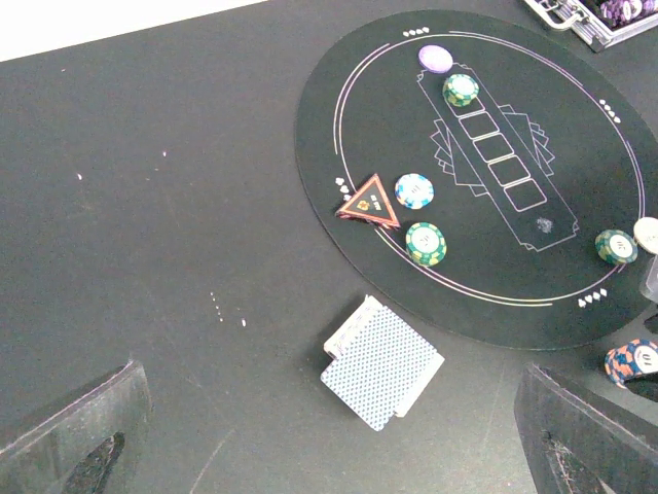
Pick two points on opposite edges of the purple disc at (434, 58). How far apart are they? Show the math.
Actual span ≈ 4.5 cm
Opposite edges: (420, 52), (451, 66)
Apparent span = √((451 - 420)² + (66 - 52)²) = 34 px
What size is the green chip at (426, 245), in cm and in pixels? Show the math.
Actual span ≈ 4.4 cm
Opposite edges: (409, 228), (440, 259)
Apparent span = √((440 - 409)² + (259 - 228)²) = 44 px
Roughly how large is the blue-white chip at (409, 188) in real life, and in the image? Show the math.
Actual span ≈ 4.3 cm
Opposite edges: (396, 182), (431, 200)
Apparent span = √((431 - 396)² + (200 - 182)²) = 39 px
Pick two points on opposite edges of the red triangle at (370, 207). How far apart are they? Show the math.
Actual span ≈ 5.0 cm
Opposite edges: (346, 218), (388, 200)
Apparent span = √((388 - 346)² + (218 - 200)²) = 46 px
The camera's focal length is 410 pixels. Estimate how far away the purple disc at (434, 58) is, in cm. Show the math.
Depth = focal length · actual span / apparent span = 410 · 4.5 / 34 = 54.3 cm
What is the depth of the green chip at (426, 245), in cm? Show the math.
Depth = focal length · actual span / apparent span = 410 · 4.4 / 44 = 41.0 cm
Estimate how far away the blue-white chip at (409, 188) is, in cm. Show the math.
Depth = focal length · actual span / apparent span = 410 · 4.3 / 39 = 45.2 cm
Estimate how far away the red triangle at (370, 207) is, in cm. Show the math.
Depth = focal length · actual span / apparent span = 410 · 5.0 / 46 = 44.6 cm
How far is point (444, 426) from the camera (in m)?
0.360
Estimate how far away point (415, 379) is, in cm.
33.9
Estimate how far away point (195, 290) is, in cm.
37.7
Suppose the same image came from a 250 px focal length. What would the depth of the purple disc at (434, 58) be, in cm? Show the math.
Depth = focal length · actual span / apparent span = 250 · 4.5 / 34 = 33.1 cm
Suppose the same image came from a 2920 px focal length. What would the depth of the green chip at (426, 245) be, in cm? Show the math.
Depth = focal length · actual span / apparent span = 2920 · 4.4 / 44 = 292.0 cm
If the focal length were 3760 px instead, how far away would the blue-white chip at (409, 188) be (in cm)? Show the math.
Depth = focal length · actual span / apparent span = 3760 · 4.3 / 39 = 414.6 cm
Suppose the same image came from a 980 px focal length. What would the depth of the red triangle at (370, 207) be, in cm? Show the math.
Depth = focal length · actual span / apparent span = 980 · 5.0 / 46 = 106.5 cm
